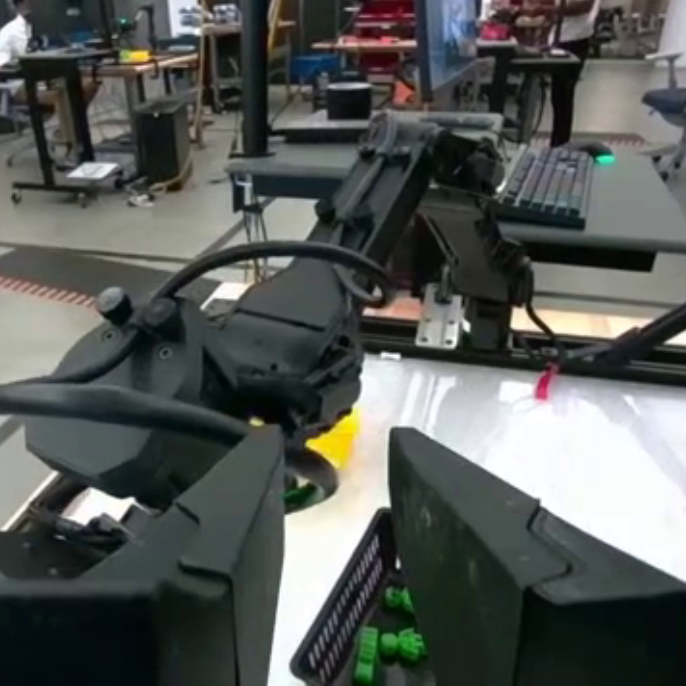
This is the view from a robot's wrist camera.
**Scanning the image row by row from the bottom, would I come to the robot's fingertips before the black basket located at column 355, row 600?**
no

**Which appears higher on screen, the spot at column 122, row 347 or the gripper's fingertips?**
the spot at column 122, row 347

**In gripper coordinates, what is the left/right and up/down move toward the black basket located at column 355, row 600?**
right 1.6 in and down 10.4 in

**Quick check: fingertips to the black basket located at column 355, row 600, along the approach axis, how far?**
roughly 10.0 in

